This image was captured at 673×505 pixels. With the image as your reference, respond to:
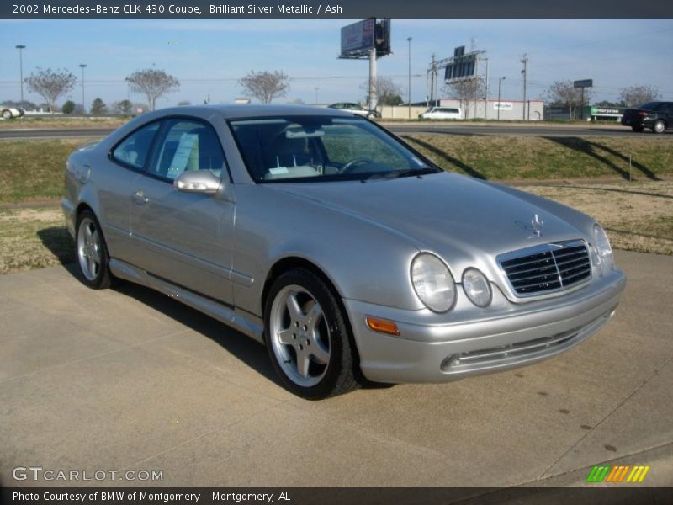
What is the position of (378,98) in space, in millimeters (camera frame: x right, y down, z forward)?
(4054, -15028, 73688)

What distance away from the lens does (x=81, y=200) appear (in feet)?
20.3

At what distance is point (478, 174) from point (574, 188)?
318 cm

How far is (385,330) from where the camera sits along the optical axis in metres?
3.55

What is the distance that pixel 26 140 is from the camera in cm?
1792

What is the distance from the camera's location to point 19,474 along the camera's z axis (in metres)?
3.28

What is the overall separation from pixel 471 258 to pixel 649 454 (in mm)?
1185

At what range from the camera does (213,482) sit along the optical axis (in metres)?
3.21

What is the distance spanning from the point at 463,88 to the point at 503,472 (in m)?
77.0

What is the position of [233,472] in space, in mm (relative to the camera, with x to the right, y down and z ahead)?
(-447, 955, 3285)

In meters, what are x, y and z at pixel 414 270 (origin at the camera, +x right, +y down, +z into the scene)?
(0.37, 0.08, 3.55)

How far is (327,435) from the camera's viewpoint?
143 inches

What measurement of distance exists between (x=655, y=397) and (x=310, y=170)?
7.85 feet

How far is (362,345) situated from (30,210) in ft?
28.0

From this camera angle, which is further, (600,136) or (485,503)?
(600,136)

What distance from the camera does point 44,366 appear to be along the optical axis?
4.56 m

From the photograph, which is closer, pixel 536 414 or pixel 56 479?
pixel 56 479

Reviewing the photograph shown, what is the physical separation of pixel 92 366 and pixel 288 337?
1.30 meters

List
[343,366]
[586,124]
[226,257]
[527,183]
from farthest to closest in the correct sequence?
[586,124]
[527,183]
[226,257]
[343,366]

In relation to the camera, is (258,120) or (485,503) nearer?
(485,503)

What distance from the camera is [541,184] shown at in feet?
49.0

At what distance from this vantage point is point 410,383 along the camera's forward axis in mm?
3670

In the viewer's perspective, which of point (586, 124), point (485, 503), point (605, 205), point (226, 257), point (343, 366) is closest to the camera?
point (485, 503)
